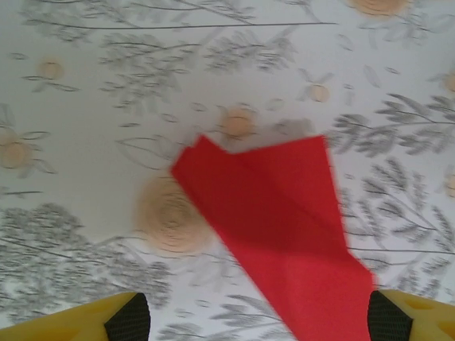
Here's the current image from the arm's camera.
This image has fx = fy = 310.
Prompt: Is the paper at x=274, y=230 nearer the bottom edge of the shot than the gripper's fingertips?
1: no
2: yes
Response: 1: no

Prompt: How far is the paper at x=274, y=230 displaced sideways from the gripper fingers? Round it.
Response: Right 1 centimetre.

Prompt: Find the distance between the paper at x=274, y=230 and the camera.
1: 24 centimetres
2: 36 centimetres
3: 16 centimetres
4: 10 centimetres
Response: 3: 16 centimetres

